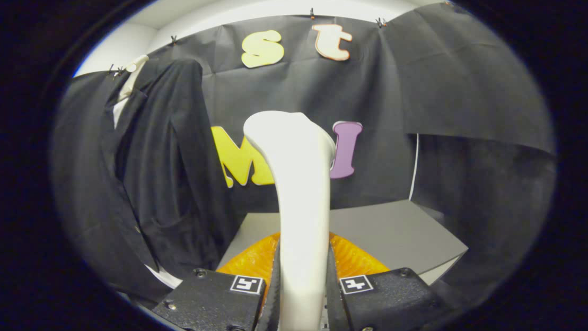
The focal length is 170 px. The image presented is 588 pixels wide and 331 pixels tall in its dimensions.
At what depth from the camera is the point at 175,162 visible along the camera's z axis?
9.65 inches

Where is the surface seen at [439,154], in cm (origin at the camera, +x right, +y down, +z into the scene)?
(61.0, -5.4, 52.4)

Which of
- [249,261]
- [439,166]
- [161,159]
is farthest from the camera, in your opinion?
[439,166]

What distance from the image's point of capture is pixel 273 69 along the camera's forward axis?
60.0cm

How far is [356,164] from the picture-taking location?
0.733 metres

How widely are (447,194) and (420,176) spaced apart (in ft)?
0.620

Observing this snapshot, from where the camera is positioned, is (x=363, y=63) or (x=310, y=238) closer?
(x=310, y=238)

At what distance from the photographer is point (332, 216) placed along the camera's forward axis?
0.414 metres

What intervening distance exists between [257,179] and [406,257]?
595mm

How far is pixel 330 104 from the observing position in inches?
25.40

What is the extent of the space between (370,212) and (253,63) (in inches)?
30.57

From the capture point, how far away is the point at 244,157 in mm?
654

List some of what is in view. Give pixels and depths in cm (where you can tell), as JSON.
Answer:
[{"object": "dark jacket", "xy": [163, 173], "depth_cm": 24.4}, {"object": "pale collar", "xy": [127, 86]}, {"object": "grey table", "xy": [402, 232], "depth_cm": 28.3}, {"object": "white garment steamer", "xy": [301, 205]}]

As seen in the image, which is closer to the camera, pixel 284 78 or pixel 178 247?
pixel 178 247

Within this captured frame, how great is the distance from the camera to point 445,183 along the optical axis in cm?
49.9

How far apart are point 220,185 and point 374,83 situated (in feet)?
2.471

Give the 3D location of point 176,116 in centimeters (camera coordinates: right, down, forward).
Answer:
(-20.5, -9.5, 23.1)

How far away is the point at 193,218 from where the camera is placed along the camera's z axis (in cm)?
27.8
